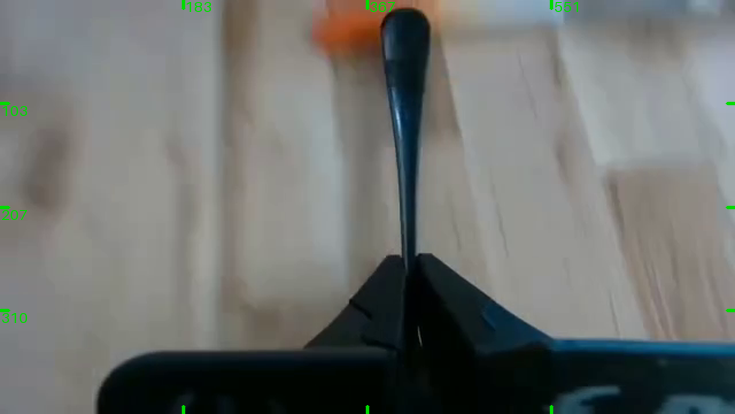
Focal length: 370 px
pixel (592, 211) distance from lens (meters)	0.12
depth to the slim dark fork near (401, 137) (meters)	0.12
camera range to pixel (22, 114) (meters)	0.14
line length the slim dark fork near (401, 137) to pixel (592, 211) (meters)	0.07
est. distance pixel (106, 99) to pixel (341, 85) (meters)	0.09
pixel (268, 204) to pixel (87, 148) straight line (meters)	0.07
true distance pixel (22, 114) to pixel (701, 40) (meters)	0.26
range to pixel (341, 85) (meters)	0.14
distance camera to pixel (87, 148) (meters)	0.14
